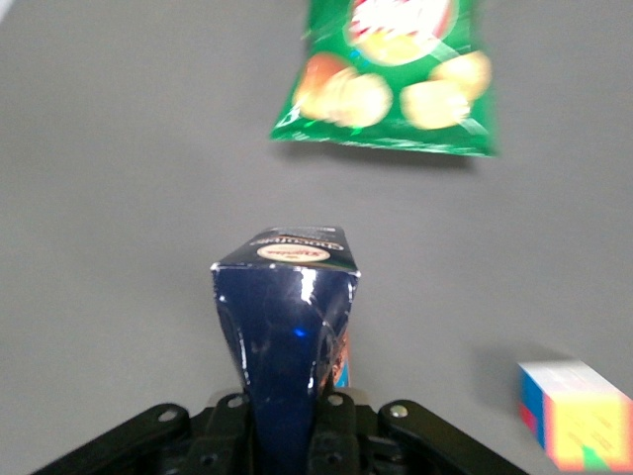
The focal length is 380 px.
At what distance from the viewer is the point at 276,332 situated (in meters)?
0.105

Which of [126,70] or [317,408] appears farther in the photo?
[126,70]

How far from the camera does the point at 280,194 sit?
36.6cm

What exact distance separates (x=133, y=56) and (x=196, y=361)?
310 mm

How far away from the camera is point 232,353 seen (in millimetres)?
110

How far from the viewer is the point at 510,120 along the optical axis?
345 millimetres

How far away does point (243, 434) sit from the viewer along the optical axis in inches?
3.98

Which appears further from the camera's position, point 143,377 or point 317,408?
point 143,377

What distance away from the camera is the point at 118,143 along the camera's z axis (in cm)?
38.3

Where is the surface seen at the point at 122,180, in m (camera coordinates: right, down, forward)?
(-0.198, -0.062, 0.383)

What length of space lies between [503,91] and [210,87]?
0.275 meters

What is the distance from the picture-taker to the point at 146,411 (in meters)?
0.110

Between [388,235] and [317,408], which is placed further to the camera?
[388,235]

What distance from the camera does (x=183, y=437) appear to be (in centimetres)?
10.7

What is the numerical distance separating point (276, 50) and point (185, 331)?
0.286 metres

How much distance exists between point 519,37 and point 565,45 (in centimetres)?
4.0

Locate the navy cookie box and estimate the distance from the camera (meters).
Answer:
(287,327), 0.105 meters

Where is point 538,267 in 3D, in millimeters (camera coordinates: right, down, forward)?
(198, 23, 345)
